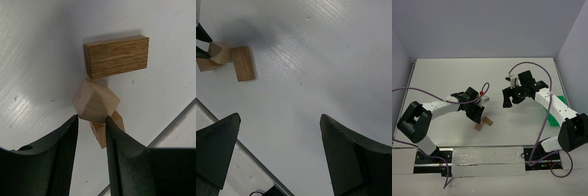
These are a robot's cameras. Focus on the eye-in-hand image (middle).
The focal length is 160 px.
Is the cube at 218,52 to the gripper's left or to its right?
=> left
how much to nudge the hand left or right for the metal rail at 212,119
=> 16.1 centimeters left
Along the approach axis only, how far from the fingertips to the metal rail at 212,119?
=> 11.2 centimeters
